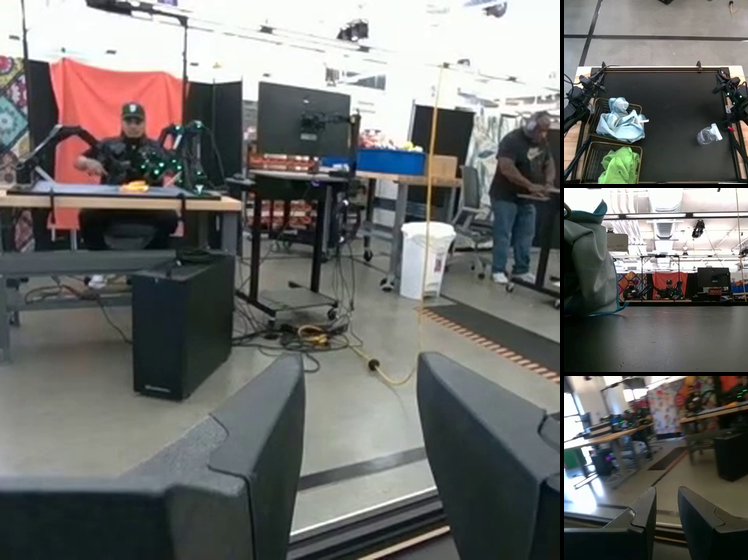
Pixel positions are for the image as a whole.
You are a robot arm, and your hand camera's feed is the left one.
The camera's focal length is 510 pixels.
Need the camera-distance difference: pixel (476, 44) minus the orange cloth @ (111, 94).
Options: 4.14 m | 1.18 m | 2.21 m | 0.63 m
1.18 m
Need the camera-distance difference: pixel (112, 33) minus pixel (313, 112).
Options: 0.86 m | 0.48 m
0.86 m
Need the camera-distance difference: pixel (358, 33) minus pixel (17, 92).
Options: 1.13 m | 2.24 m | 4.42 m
1.13 m
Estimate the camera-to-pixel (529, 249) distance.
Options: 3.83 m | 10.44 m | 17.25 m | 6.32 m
3.83 m
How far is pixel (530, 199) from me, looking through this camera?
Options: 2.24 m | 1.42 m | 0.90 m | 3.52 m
3.52 m
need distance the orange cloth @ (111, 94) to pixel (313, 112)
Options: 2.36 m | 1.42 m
1.42 m
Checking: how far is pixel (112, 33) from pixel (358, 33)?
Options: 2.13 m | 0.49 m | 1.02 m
2.13 m
